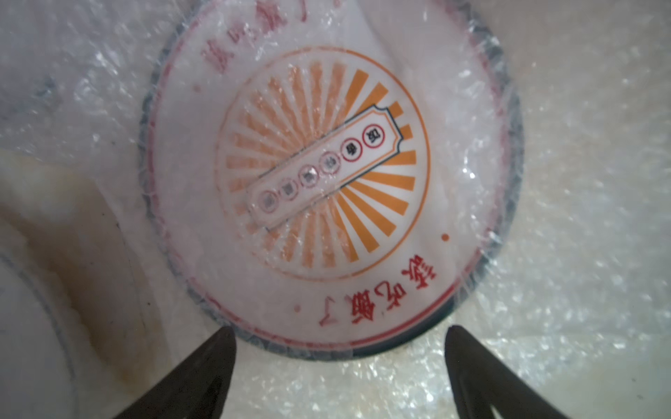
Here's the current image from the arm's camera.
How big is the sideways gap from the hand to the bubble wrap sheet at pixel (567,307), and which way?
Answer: right: 110 mm
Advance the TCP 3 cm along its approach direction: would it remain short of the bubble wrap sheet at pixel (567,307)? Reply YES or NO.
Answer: NO
